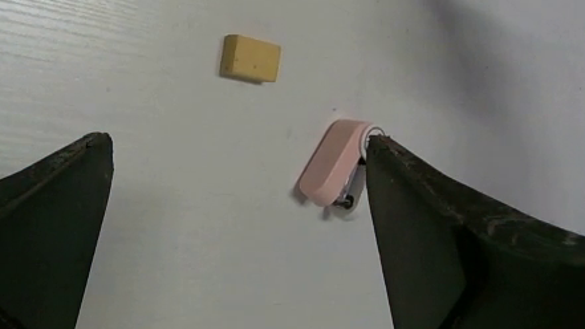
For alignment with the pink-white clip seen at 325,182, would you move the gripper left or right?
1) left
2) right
2) right
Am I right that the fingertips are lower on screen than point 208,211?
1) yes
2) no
2) no
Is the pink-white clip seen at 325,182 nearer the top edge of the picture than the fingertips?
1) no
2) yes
1) no
